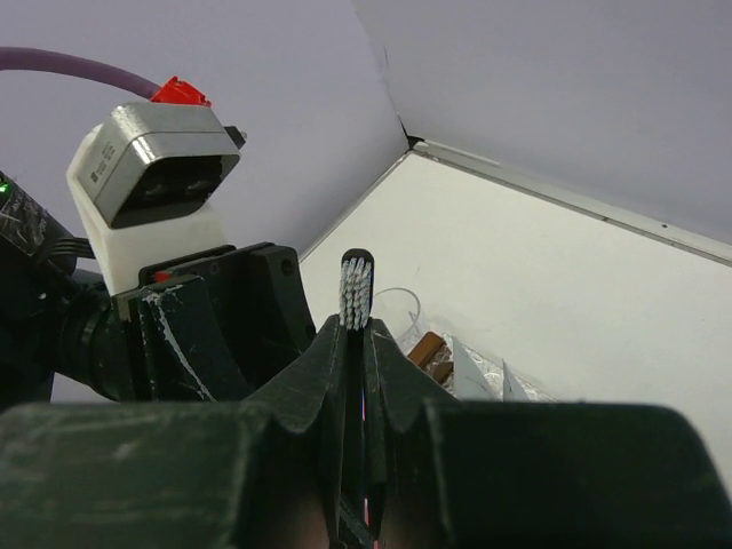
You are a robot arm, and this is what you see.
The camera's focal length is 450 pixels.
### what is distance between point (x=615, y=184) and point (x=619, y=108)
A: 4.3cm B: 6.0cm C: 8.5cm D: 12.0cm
D: 12.0cm

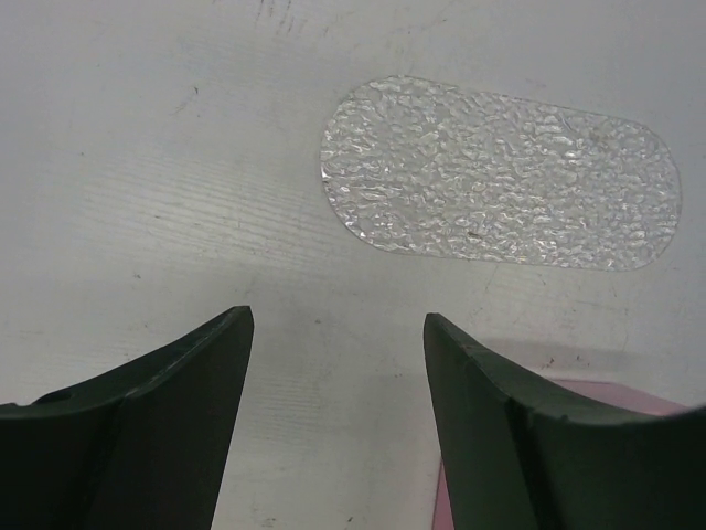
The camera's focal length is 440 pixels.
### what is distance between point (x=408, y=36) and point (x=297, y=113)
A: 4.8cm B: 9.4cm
B: 9.4cm

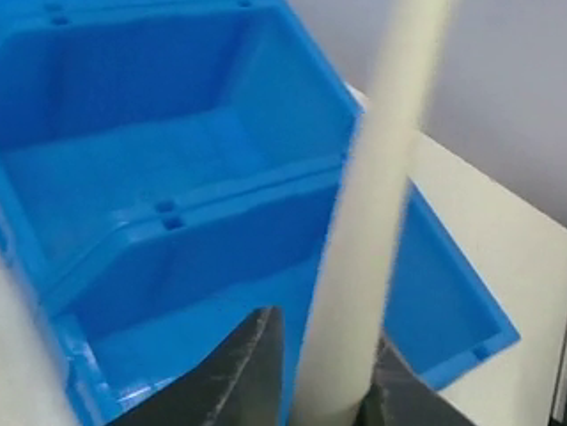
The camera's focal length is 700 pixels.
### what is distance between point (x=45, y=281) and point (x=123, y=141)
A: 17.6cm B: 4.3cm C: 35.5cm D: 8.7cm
A: 17.6cm

